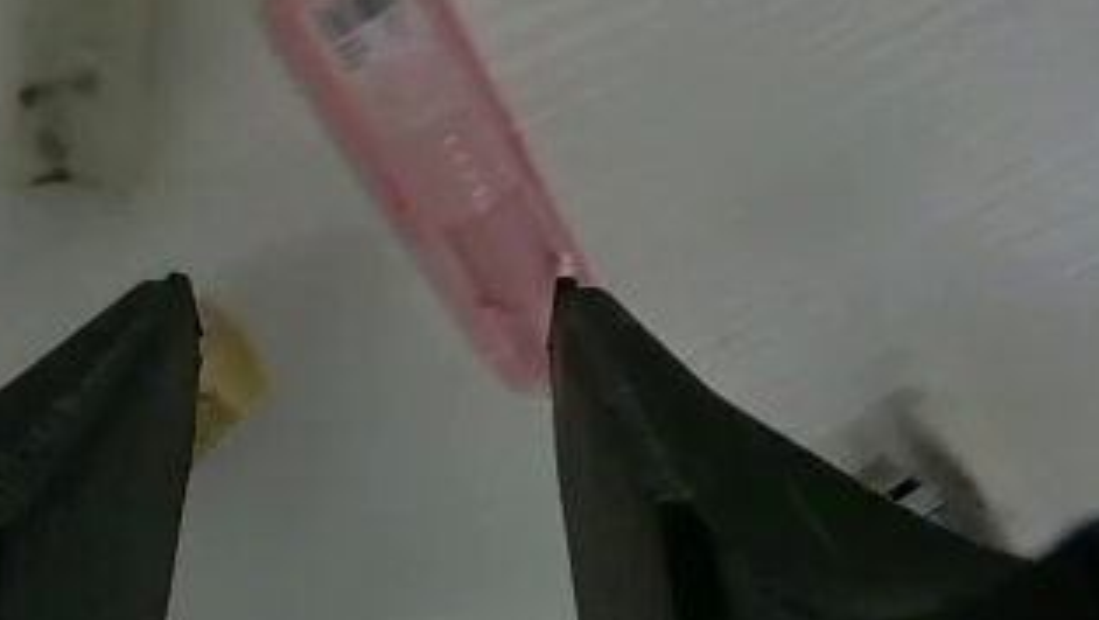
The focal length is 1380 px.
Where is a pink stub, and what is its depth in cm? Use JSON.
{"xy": [365, 26], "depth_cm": 22.3}
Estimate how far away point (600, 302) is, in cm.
13.4
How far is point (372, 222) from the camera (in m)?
0.23
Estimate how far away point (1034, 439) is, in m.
0.25
